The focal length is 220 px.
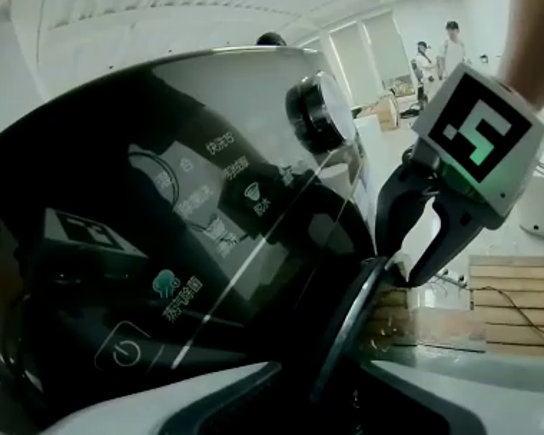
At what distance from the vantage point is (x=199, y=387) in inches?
2.53

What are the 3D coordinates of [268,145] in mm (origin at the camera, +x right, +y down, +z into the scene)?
(-3, -40, 122)

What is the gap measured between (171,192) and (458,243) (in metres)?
0.212

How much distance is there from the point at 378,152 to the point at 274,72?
302.6 cm

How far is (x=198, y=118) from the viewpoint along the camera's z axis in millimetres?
92

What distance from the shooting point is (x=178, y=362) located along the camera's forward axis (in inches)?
2.63

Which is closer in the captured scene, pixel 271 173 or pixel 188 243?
pixel 188 243

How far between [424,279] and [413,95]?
5.518 metres

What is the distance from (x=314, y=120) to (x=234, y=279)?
0.124m

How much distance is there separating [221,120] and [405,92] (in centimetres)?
560.8

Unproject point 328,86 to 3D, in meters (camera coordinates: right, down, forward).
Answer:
(0.040, -0.105, 0.159)

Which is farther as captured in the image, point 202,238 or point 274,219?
point 274,219

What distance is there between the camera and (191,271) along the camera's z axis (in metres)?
0.078

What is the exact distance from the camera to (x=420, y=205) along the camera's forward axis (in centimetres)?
19.1

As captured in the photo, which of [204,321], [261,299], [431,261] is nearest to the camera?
[204,321]

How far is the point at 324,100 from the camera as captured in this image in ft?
0.482

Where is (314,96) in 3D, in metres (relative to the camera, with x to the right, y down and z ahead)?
(0.027, -0.089, 0.150)

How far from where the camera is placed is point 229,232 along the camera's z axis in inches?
3.69

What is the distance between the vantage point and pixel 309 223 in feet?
0.456

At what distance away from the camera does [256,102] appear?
0.397 feet

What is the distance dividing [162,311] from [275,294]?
5.6 cm

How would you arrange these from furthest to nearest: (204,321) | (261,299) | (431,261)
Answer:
1. (431,261)
2. (261,299)
3. (204,321)

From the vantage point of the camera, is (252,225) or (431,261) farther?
(431,261)
